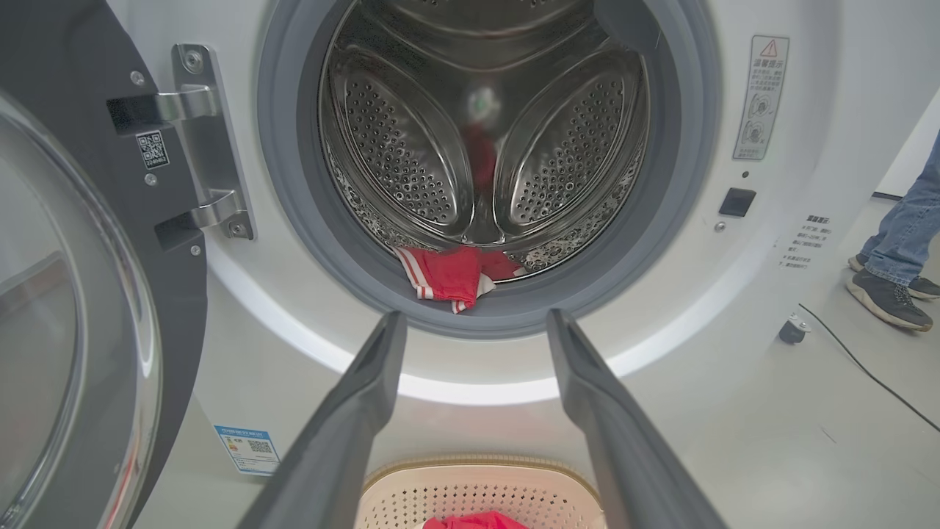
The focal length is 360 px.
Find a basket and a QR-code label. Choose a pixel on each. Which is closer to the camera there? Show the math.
Basket: pixel (526, 487), depth ≈ 40.3 cm
QR-code label: pixel (151, 145), depth ≈ 19.8 cm
Depths: 19.8 < 40.3
Closer to the camera: QR-code label
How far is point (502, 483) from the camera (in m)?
0.409
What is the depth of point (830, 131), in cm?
21.0
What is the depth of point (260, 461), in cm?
42.9
